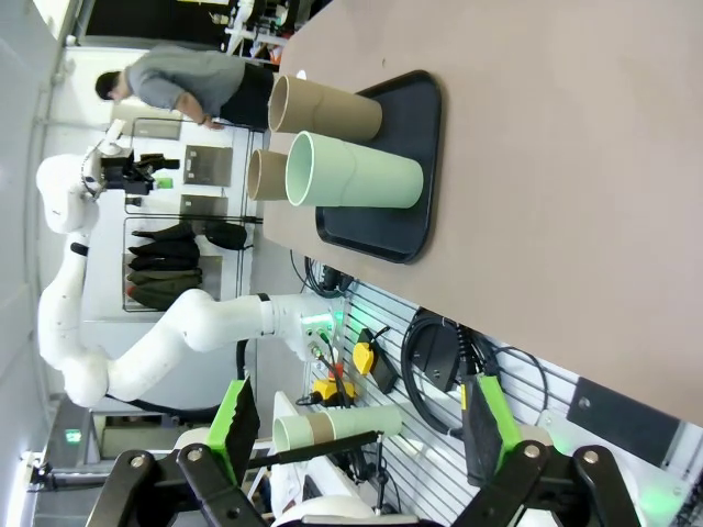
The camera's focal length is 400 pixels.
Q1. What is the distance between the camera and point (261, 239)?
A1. I'd estimate 414.9 centimetres.

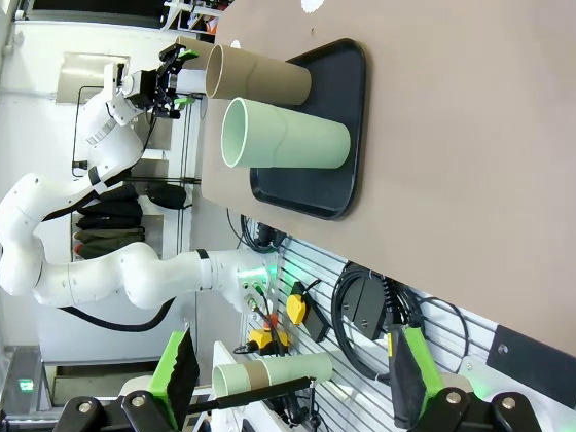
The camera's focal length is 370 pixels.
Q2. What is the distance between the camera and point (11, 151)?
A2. I'd estimate 325.7 centimetres.

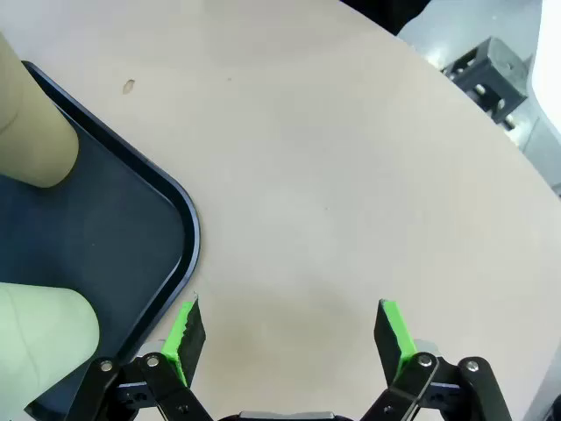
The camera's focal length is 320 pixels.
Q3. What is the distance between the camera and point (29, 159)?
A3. I'd estimate 18.2 centimetres.

